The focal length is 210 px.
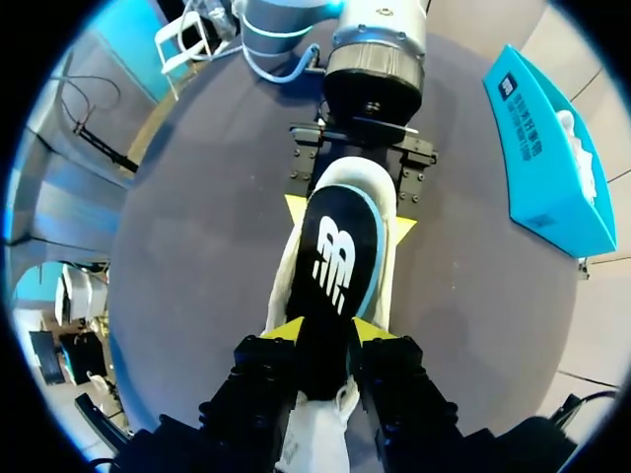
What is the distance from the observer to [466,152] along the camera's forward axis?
0.779ft

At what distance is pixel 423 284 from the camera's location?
21.3cm

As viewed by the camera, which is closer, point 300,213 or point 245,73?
point 300,213

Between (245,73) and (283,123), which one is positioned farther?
(245,73)

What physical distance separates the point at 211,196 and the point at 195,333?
17.8cm

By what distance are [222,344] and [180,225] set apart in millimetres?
165

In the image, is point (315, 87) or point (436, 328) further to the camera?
point (315, 87)

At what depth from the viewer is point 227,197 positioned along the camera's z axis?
23.2cm

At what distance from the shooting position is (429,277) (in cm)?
21.3

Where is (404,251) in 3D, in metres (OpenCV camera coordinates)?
(0.083, 0.010, 0.218)

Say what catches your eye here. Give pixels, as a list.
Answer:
- insole [335,255]
- shoe [280,290]

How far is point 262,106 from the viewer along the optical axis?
254 millimetres

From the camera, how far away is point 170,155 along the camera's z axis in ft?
0.81

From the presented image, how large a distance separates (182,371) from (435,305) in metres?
0.35

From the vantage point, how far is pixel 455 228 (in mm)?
221

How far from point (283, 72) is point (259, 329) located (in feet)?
1.32

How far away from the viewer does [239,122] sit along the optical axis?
0.821 ft

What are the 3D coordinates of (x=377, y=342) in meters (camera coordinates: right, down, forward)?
(0.022, 0.045, 0.085)
